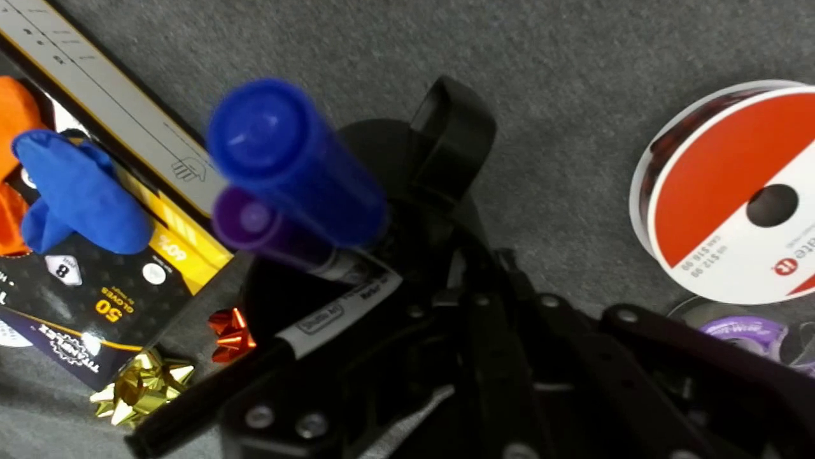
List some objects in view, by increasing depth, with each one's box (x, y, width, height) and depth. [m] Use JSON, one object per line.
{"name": "blue rubber glove", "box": [11, 130, 142, 124], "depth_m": 0.184}
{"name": "red ribbon spool", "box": [630, 80, 185, 224], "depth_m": 0.202}
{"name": "purple tape roll", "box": [700, 316, 88, 46], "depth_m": 0.230}
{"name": "red gift bow", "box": [208, 308, 49, 55], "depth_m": 0.264}
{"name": "gold gift bow", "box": [90, 349, 104, 78], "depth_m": 0.294}

